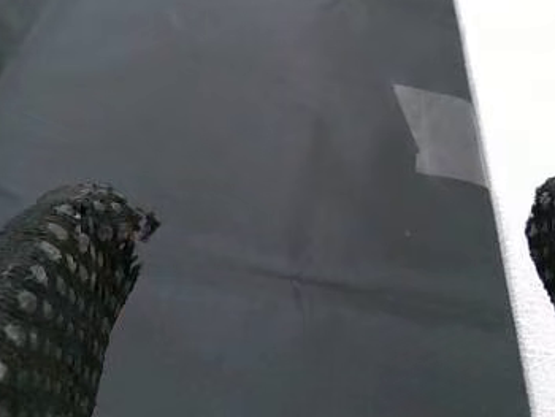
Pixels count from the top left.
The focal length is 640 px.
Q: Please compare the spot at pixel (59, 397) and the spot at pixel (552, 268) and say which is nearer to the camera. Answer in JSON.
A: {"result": "spot at pixel (59, 397)"}
